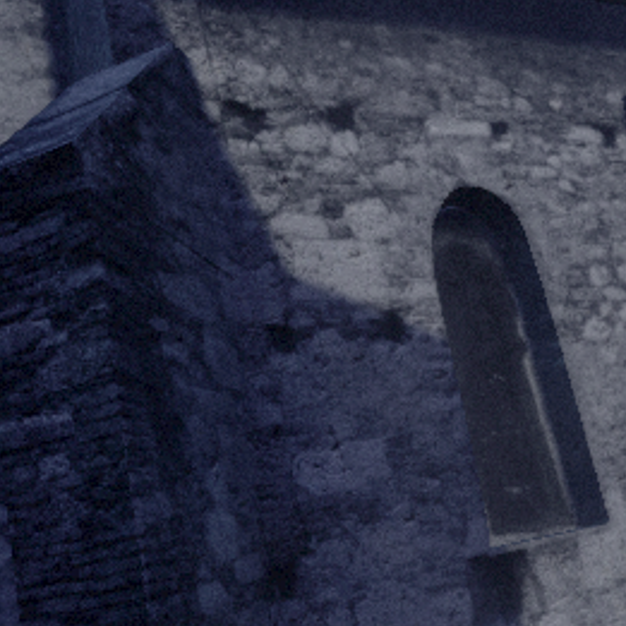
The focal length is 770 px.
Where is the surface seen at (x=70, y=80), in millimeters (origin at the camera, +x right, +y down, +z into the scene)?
(-2133, -2018, 7561)

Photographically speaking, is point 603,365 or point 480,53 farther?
point 480,53

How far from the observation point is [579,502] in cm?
545

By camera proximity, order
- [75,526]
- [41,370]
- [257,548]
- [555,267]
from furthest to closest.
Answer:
[555,267] > [257,548] > [41,370] > [75,526]

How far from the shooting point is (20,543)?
10.8 feet

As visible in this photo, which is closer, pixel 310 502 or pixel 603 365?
pixel 310 502

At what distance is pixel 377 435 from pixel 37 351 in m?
2.17

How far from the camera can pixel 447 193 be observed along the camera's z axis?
224 inches

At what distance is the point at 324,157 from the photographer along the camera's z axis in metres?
5.43

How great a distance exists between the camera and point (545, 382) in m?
5.74

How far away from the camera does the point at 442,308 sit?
5.72 meters

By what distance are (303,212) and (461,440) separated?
1832 mm

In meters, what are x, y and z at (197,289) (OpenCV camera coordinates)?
(-0.62, -0.10, 4.38)

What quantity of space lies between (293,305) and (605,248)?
2.71 m

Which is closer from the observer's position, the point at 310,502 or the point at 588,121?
the point at 310,502

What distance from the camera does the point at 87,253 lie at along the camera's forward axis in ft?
11.6

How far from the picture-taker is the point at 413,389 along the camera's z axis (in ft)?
16.5

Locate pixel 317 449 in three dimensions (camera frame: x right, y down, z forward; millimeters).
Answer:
(41, 855, 4652)

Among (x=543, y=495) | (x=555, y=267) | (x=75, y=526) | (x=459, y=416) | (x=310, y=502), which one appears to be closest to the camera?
(x=75, y=526)

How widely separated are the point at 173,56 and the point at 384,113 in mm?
1535

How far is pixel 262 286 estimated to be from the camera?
16.2 feet

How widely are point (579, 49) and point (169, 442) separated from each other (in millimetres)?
5097

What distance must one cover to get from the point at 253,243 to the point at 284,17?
174cm
